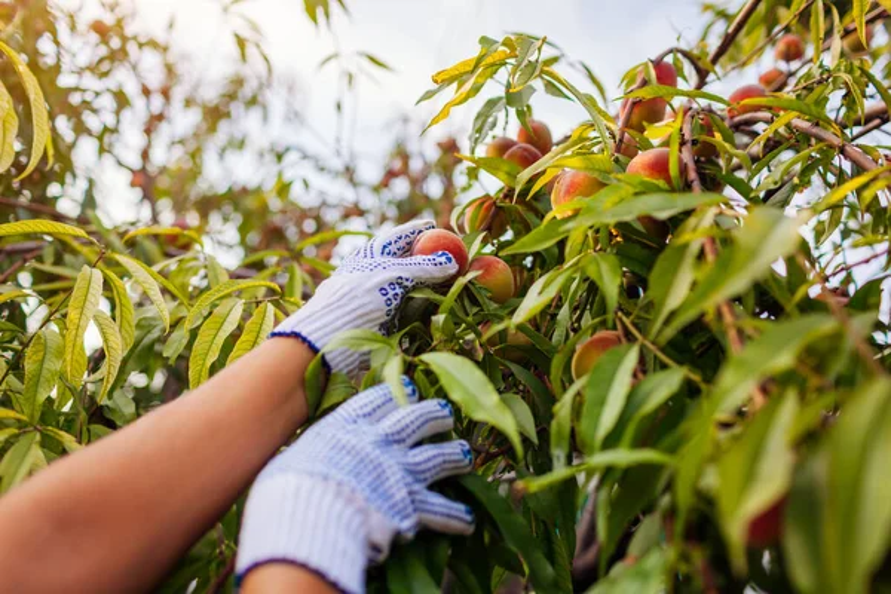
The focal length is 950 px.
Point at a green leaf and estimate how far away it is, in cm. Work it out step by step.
Position in the image: (756, 472)
Endpoints: (731, 560), (786, 392)
Span in the image = √((786 − 731)² + (560 − 392)²) = 177 px
Real span ≈ 11.3 cm
Depth = focal length × real span / span in the image = 950 × 11.3 / 177 = 60.6 cm
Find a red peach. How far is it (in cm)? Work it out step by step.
Position in the image: (441, 244)
Endpoints: (418, 236), (468, 257)
Span in the image = √((468 − 418)² + (257 − 236)²) = 54 px
Real span ≈ 6.6 cm
Depth = focal length × real span / span in the image = 950 × 6.6 / 54 = 116.1 cm
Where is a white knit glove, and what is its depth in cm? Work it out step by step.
Position in the image: (367, 293)
Endpoints: (306, 343), (434, 226)
Span in the image = √((434 − 306)² + (343 − 226)²) = 173 px
Real span ≈ 19.8 cm
Depth = focal length × real span / span in the image = 950 × 19.8 / 173 = 108.7 cm
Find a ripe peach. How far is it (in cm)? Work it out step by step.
Position in the image: (654, 165)
Endpoints: (630, 162), (683, 168)
Span in the image = √((683 − 630)² + (168 − 162)²) = 53 px
Real span ≈ 5.7 cm
Depth = focal length × real span / span in the image = 950 × 5.7 / 53 = 102.2 cm
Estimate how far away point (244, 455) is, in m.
0.930
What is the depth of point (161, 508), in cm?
86.2
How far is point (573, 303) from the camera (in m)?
0.993
